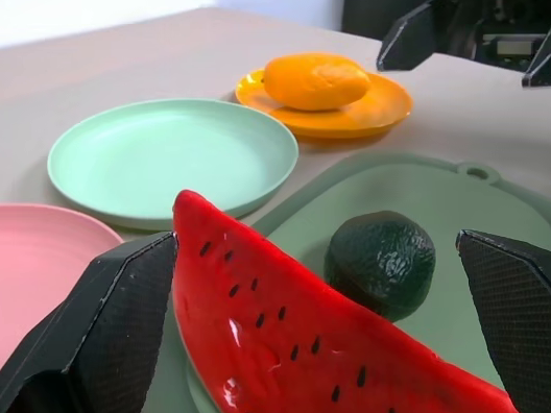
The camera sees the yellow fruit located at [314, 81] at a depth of 16 in.
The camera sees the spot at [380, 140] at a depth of 16 in.
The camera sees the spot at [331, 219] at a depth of 11 in.
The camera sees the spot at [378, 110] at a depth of 17 in.
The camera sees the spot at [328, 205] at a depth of 12 in.
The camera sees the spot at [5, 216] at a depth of 10 in.
